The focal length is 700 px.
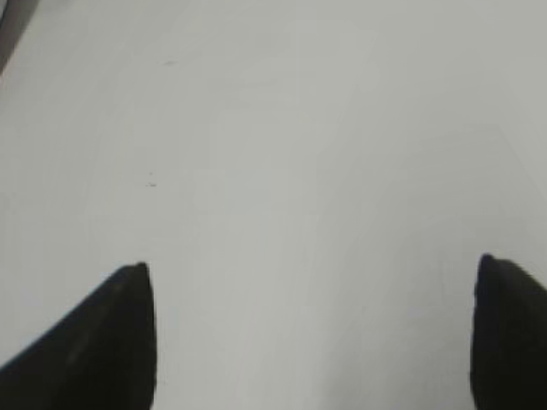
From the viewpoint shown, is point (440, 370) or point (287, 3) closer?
point (440, 370)

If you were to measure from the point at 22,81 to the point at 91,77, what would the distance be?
48 millimetres

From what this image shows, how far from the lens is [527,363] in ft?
0.311

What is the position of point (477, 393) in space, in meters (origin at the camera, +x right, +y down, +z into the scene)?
(0.035, 0.032, 0.119)

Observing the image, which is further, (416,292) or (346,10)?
(346,10)

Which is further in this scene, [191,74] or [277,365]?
[191,74]

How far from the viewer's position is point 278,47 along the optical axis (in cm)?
46.0

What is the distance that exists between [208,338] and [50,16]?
28.6 cm

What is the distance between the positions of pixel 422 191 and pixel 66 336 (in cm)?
30.6

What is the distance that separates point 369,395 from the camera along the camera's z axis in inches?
12.93

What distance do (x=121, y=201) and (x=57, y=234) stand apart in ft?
0.128

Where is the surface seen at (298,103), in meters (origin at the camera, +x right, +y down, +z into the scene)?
(0.015, -0.063, 0.430)

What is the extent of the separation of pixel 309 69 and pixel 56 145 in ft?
0.544

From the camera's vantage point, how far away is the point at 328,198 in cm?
38.8

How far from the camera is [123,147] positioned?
1.427 ft

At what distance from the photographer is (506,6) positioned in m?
0.444

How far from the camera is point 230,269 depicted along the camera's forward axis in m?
0.376

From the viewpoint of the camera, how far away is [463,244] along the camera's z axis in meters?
0.359

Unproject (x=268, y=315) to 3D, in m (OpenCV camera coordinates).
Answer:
(-0.002, 0.056, 0.358)

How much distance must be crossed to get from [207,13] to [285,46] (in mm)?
69

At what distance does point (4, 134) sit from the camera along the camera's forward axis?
45.7cm
